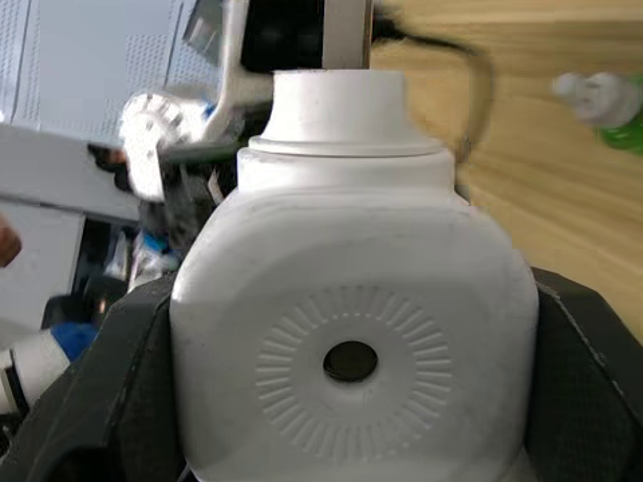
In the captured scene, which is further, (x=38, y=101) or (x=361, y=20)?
(x=38, y=101)

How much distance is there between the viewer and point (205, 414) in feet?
0.27

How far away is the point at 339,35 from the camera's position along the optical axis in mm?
85

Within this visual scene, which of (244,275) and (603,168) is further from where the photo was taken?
(603,168)

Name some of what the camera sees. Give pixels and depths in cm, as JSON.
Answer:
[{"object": "capped bottle", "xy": [635, 113], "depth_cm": 27.1}]

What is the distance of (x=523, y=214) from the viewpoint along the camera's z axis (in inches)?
16.71

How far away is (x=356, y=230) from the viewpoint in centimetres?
7.5

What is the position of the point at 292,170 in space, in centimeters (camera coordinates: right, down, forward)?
(-0.4, -1.1, 8.0)

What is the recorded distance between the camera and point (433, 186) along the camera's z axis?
82mm

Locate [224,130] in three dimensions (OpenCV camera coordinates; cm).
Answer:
(-4.4, -4.9, 23.3)

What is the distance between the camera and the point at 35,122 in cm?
128.3

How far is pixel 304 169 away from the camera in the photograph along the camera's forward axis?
0.08m

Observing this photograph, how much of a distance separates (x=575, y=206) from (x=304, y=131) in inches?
13.75

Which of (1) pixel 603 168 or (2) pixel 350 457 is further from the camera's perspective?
(1) pixel 603 168

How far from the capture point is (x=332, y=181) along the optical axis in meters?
0.08

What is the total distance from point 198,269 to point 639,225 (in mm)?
337

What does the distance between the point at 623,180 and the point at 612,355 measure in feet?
1.07

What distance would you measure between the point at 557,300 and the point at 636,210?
1.005ft
